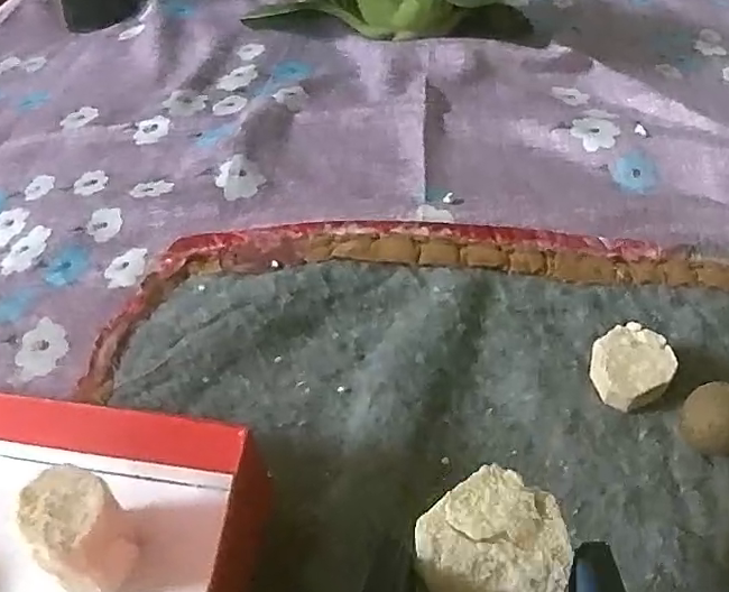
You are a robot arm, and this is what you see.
How far do you reckon the purple floral cloth near (520, 140) is from the grey felt mat near (386, 387)?
(A) 4.2 centimeters
(B) 29.9 centimeters
(C) 8.1 centimeters
(D) 15.5 centimeters
(D)
Please report the distance between the lens and the cream chunk near (495, 561).
(A) 4.9 centimeters
(B) 10.6 centimeters
(B)
What distance separates the purple floral cloth near (520, 140) from the camera?
(A) 14.4 centimeters
(B) 137.1 centimeters
(C) 30.5 centimeters
(D) 64.6 centimeters
(C)
How far is the grey felt mat near (386, 387) from where the picture was taken?
(A) 39.0 centimeters
(B) 20.2 centimeters
(B)
